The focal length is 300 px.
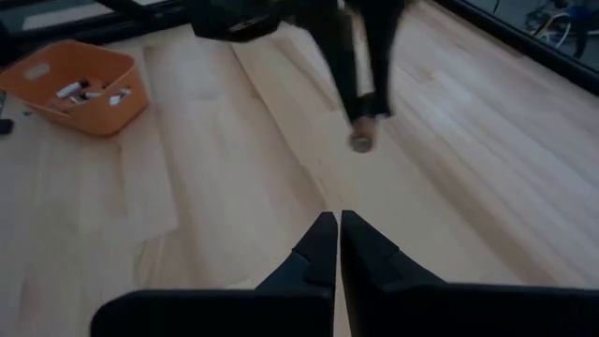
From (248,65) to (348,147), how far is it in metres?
0.22

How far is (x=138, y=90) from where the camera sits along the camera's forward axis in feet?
1.28

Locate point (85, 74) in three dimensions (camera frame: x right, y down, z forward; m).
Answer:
(-0.311, -0.138, 0.433)

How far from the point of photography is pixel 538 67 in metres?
0.43

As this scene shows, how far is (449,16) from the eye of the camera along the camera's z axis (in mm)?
533

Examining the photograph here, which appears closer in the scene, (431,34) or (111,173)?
(111,173)

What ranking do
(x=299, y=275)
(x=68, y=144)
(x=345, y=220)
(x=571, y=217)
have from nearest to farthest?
(x=299, y=275) → (x=345, y=220) → (x=571, y=217) → (x=68, y=144)

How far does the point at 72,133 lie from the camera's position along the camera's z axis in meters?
0.39

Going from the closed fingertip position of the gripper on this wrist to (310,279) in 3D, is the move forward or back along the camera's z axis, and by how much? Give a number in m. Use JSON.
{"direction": "back", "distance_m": 0.049}

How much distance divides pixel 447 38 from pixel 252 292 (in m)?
0.56

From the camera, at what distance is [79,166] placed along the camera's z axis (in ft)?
1.16

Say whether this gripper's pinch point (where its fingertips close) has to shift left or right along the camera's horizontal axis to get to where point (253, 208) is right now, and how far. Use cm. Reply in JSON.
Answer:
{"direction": "left", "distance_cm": 6.0}

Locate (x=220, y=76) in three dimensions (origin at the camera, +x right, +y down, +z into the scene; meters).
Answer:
(-0.121, -0.139, 0.449)

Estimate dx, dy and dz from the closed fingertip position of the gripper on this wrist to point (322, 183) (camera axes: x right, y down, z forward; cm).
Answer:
(1.0, -0.5, 21.3)

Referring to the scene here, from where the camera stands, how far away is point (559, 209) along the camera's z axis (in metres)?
0.29

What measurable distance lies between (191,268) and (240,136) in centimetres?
16.4

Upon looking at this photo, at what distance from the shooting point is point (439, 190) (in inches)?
12.25

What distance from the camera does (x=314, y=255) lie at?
0.07 meters

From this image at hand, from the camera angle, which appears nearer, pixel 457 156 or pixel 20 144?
pixel 457 156

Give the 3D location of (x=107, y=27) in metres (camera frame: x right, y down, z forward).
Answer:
(-0.339, -0.248, 0.524)

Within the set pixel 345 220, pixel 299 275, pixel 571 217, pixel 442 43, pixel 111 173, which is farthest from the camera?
pixel 442 43

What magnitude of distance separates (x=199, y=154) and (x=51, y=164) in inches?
6.92

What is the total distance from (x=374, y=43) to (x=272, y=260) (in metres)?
0.20

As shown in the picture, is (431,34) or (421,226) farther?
(431,34)

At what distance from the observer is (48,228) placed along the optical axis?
0.993ft

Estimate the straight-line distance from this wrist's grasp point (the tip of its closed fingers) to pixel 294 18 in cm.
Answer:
11.7

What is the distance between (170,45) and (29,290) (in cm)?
40.0
